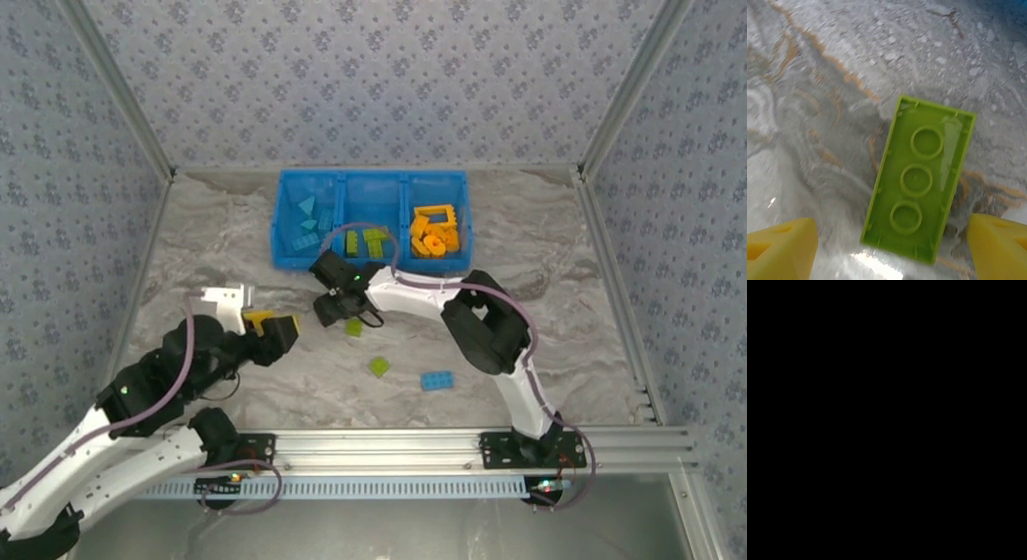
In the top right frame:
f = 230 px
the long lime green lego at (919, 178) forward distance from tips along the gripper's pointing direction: 0.9 cm
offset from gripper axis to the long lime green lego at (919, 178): Right 1.1 cm / up 1.8 cm
